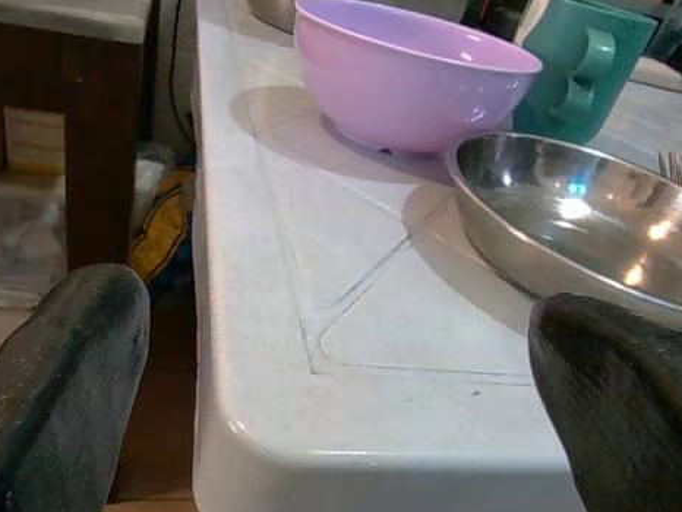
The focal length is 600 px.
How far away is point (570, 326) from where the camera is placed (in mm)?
91

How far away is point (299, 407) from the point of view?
0.169 m

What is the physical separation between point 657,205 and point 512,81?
10.0cm

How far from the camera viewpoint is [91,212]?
1.839ft

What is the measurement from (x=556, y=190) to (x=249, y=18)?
0.366 meters

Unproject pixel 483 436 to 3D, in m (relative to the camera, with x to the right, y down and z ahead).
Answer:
(0.042, 0.053, 0.176)

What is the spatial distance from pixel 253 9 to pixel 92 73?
0.175m

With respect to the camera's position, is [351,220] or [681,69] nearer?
[351,220]

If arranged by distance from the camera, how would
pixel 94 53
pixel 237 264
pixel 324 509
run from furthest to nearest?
pixel 94 53, pixel 237 264, pixel 324 509

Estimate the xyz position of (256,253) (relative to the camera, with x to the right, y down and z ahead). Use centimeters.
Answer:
(-3.3, -0.1, 23.0)

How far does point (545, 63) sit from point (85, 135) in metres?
0.373

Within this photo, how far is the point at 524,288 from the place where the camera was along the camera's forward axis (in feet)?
0.829

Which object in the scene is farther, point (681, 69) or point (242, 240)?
point (681, 69)

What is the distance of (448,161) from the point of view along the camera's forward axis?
10.86 inches

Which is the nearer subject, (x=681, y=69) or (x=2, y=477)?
(x=2, y=477)

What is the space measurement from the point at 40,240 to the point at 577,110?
2.576 ft

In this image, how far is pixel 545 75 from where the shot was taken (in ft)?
1.261

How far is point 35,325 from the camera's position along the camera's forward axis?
0.239ft

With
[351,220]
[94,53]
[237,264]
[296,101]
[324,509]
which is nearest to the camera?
[324,509]

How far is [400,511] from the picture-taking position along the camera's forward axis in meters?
0.171

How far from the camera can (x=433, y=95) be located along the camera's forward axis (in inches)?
11.71

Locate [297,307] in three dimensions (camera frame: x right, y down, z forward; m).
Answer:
(-0.015, 0.018, 0.207)

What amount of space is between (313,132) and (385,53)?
0.262 feet
